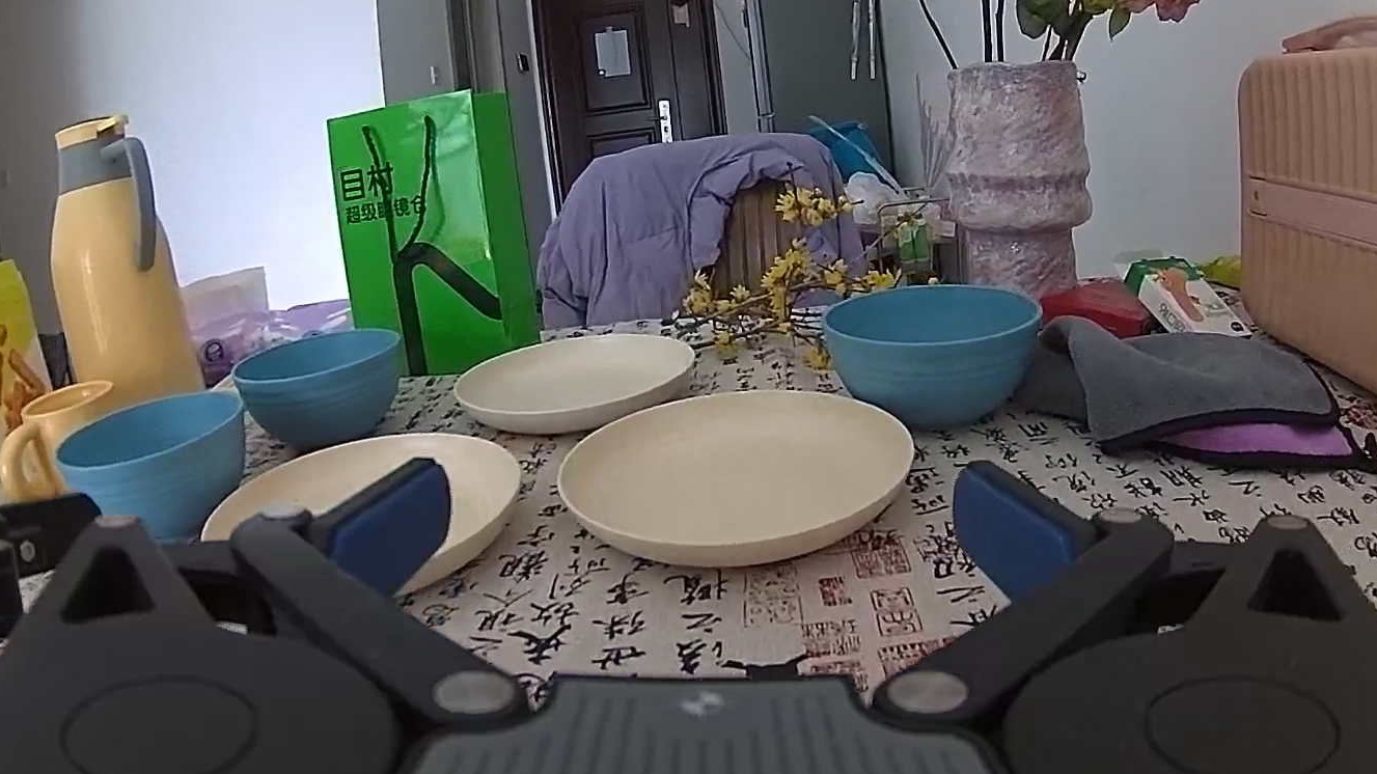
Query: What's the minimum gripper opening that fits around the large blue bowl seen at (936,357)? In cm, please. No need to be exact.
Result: Looks like 13 cm.
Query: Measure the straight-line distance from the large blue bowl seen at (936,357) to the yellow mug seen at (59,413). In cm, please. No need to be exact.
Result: roughly 65 cm
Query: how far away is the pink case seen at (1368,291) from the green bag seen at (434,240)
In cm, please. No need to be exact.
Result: That's roughly 78 cm.
